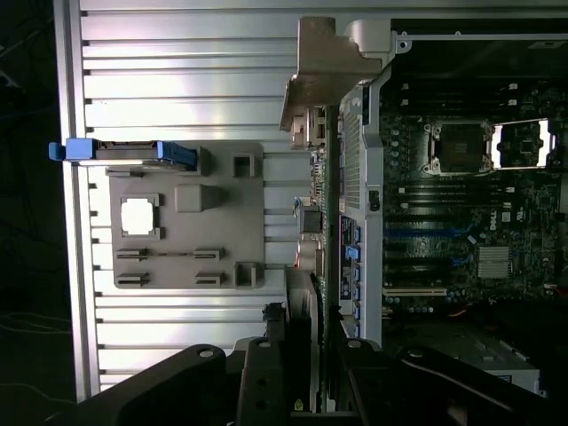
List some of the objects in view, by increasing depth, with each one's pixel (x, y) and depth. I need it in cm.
1. open computer chassis: [437, 148], 47.2 cm
2. black computer motherboard: [473, 169], 47.7 cm

